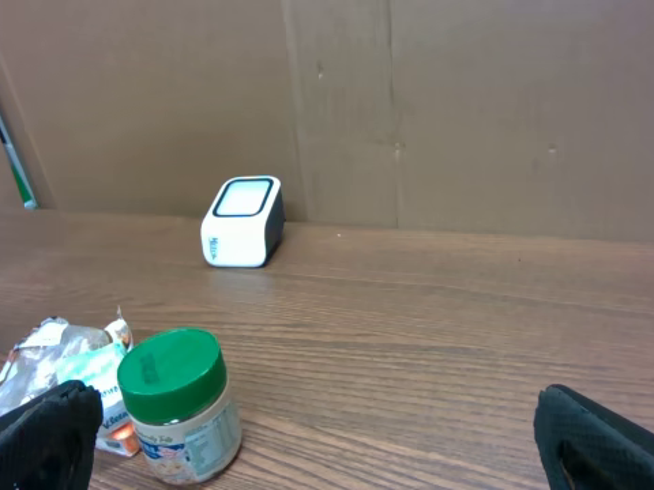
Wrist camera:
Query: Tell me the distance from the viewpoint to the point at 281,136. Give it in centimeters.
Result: 66.6 centimeters
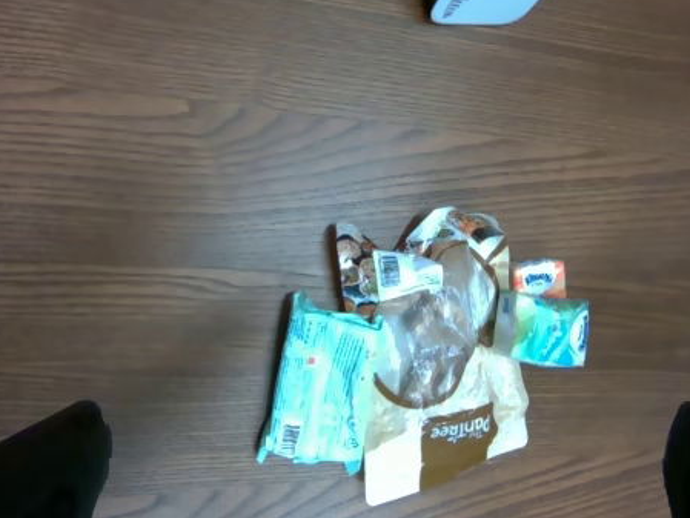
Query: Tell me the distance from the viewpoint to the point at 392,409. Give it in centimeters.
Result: 37.7 centimeters
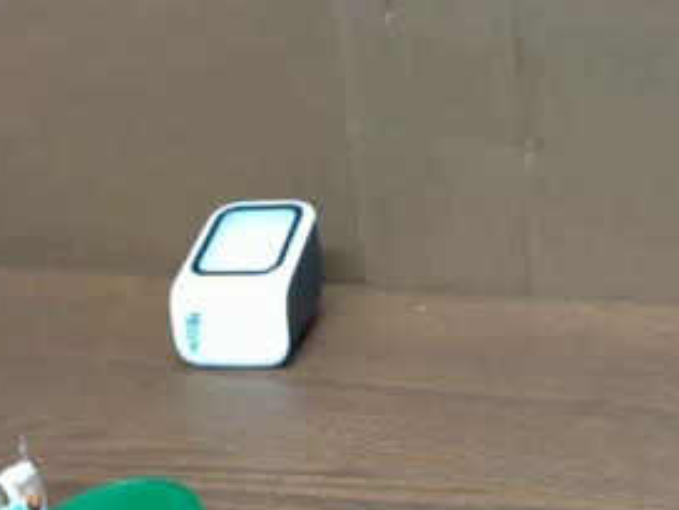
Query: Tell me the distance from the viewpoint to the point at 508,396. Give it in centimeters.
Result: 49.6 centimeters
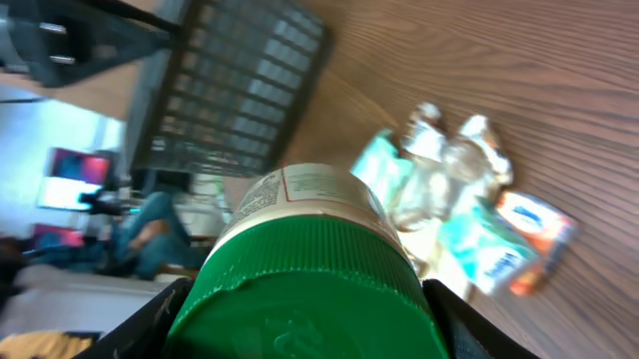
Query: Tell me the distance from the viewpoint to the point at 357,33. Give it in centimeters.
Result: 56.6 centimeters
